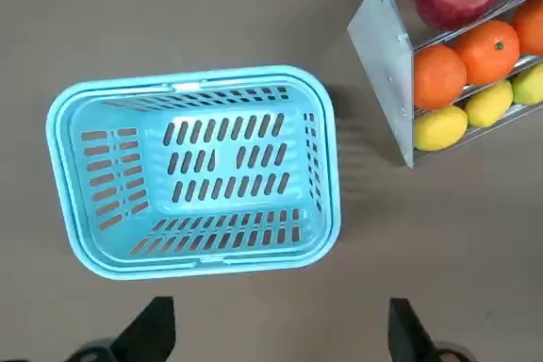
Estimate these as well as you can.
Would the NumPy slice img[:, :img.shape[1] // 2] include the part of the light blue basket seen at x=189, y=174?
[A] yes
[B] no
A
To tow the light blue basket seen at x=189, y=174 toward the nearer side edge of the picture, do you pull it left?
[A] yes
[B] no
A
